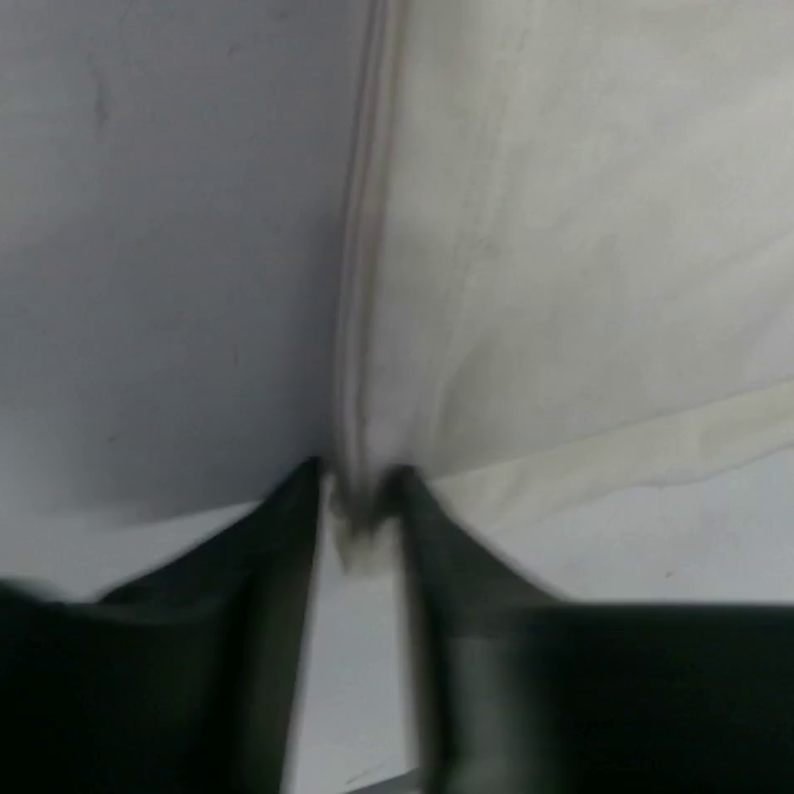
<question>So is the cloth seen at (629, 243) left of the fingers, or right of them?
A: right B: left</question>
<answer>A</answer>
<question>Tell me the along-axis distance from the gripper's tips to the cloth.
A: 2.1 centimeters B: 1.3 centimeters C: 3.3 centimeters</question>
<answer>C</answer>
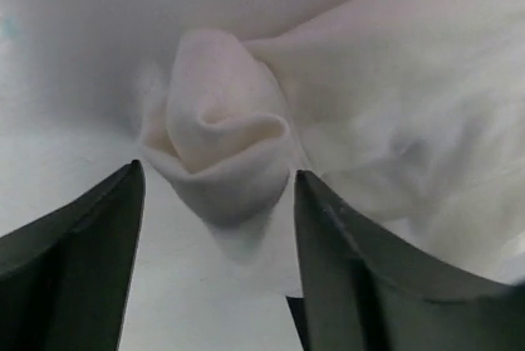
<question>So is the fabric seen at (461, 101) left of the fingers, or right of them?
A: left B: right</question>
<answer>B</answer>
<question>Tell me the along-axis distance from the gripper's tips to the fabric.
A: 2.0 centimeters B: 3.8 centimeters</question>
<answer>B</answer>
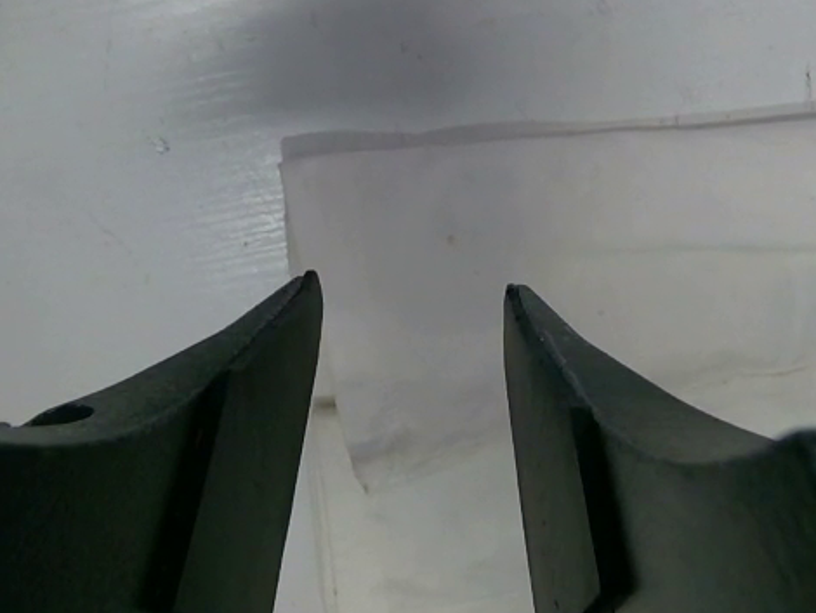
<question>So is the cloth seen at (790, 273) left of the fingers, or right of them?
A: left B: right</question>
<answer>B</answer>
<question>Tell me the along-axis distance from the gripper's tips to the cloth seen at (790, 273).
A: 3.0 centimeters B: 6.8 centimeters C: 4.5 centimeters D: 2.0 centimeters</question>
<answer>B</answer>
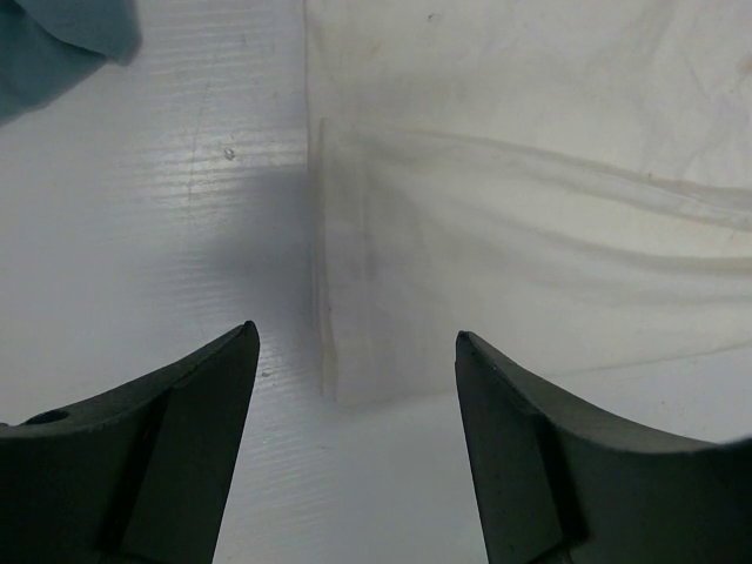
<question>So is the cloth seen at (55, 41) left of the fingers, or right of them?
A: right B: left</question>
<answer>B</answer>
<question>Tell me the along-axis distance from the gripper's tips to the cloth seen at (55, 41).
A: 17.8 centimeters B: 7.0 centimeters C: 11.2 centimeters</question>
<answer>C</answer>
